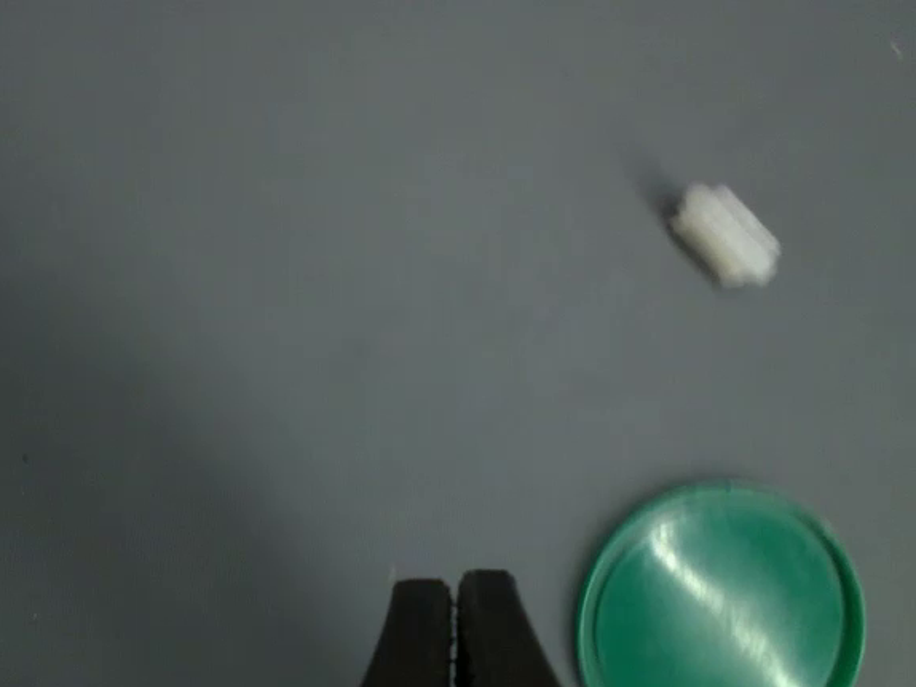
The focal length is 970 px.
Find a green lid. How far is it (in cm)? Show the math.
Pixel: (720, 619)
Edges: (576, 625), (864, 625)
Apparent size = 864 - 576 = 288 px
True size ~ 8.7 cm
Distance = focal length * true size / apparent size = 970 * 8.7 / 288 = 29.3 cm
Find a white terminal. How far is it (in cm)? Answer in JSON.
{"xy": [726, 237], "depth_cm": 27.3}
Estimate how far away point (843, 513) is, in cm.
29.9
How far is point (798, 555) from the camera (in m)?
0.30
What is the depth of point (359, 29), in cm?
28.8
